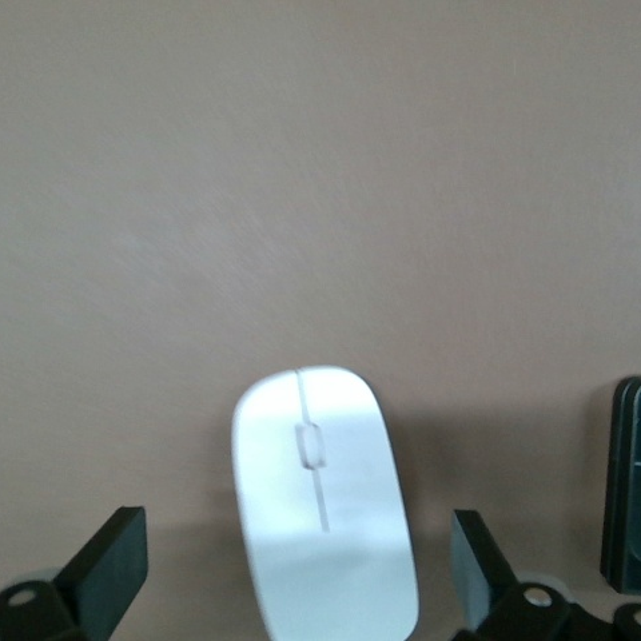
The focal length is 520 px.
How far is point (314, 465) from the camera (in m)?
0.189
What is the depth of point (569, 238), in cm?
20.7
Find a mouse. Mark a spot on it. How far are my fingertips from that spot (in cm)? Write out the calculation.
Where the fingertips would meet: pixel (300, 522), depth ≈ 16.4 cm
Mouse: pixel (326, 537), depth ≈ 18.7 cm
Ahead = object depth − fingertip depth = 18.7 − 16.4 = 2.3 cm
Right of the fingertips ≈ 0.8 cm
Down from the fingertips ≈ 1.4 cm
Straight-line distance = √(ahead² + right² + down²) = √(2.3² + 0.8² + 1.4²) = 2.8 cm
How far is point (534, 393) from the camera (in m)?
0.206
